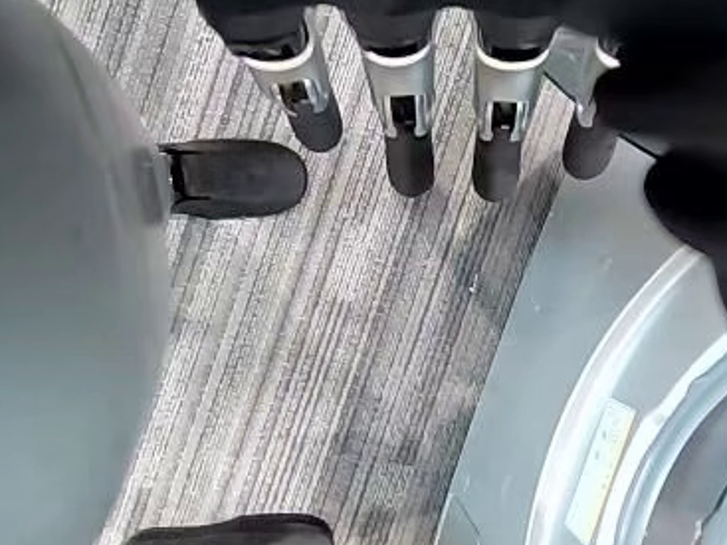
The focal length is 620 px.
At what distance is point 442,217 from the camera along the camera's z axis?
58.7 cm

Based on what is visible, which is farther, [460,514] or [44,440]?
[460,514]

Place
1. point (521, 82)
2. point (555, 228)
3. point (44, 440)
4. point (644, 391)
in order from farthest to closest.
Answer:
1. point (555, 228)
2. point (644, 391)
3. point (44, 440)
4. point (521, 82)

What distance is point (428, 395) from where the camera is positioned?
607mm

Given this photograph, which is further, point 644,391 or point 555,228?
point 555,228

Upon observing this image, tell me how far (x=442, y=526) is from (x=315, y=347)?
0.203m

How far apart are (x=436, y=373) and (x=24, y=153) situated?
47.4 centimetres

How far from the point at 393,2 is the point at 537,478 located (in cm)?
39.9

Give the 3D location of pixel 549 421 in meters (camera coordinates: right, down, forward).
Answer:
(0.133, 0.107, 0.426)

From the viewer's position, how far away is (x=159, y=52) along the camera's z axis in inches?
21.65

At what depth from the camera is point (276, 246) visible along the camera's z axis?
0.577 metres

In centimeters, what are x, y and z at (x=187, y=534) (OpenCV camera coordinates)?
(-13.8, 21.1, 52.9)

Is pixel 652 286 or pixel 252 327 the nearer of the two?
pixel 652 286

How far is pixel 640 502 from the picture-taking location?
1.079 feet

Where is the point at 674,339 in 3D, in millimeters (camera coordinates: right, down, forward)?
(182, 40, 340)

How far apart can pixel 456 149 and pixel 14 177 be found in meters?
0.453

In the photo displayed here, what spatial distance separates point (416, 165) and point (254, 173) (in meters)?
0.354

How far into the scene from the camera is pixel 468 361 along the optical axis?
0.605 meters

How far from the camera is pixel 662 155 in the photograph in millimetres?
66

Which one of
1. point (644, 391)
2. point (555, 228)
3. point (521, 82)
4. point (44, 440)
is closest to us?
point (521, 82)

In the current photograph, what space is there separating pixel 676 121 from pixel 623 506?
34.0cm

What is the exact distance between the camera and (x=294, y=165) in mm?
543

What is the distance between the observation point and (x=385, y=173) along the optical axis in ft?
1.893
